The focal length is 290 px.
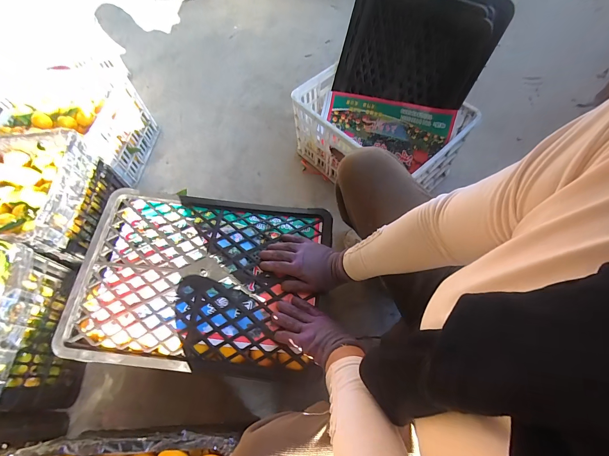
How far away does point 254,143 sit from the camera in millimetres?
1195

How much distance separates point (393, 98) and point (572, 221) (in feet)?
2.681

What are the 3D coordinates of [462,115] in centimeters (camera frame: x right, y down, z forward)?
(47.4, -33.9, 88.6)

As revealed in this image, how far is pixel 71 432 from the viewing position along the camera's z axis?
2.446 ft

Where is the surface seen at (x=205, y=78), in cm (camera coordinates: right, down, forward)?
(-49.4, -74.2, 146.2)

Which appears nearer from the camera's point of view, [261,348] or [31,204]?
[261,348]

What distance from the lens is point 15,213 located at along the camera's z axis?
78.9 cm

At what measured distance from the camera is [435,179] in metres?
1.011

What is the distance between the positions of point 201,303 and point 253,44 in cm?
138.4

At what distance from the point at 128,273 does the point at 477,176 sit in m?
1.178

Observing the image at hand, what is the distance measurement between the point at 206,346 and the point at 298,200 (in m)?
0.596

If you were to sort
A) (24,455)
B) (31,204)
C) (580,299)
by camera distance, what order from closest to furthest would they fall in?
(580,299), (24,455), (31,204)

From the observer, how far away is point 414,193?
0.514 metres

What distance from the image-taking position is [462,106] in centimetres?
87.6

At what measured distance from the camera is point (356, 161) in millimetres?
511

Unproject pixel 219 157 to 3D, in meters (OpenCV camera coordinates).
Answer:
(-0.330, -0.273, 1.143)

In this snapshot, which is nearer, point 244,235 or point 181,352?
point 181,352

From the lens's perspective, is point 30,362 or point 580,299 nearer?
point 580,299

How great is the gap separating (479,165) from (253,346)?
1073mm

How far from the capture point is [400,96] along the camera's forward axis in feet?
2.899

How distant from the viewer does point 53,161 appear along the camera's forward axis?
0.878 m

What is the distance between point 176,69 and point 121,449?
5.258 feet

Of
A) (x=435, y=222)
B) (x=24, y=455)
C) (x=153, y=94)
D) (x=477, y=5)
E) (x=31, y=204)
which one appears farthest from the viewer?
(x=153, y=94)
